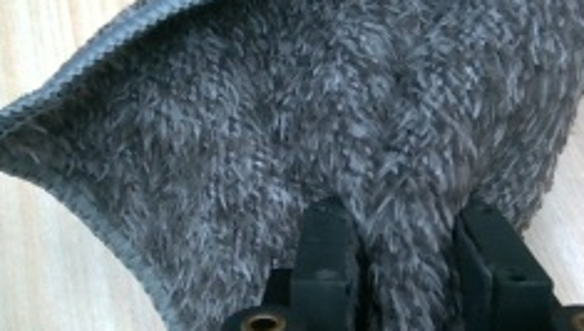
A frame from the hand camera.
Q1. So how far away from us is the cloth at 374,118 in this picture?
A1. 0.096 m.

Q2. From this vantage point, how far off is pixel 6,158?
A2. 0.107 m.

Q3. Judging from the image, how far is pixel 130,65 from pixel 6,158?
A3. 0.029 m.

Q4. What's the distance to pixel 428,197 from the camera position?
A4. 0.087 m.

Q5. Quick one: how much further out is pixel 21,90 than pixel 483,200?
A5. 0.077 m.

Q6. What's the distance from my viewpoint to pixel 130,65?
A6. 0.107 m.

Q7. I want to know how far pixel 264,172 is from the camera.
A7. 0.104 m.

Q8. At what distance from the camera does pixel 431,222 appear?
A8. 0.086 m.

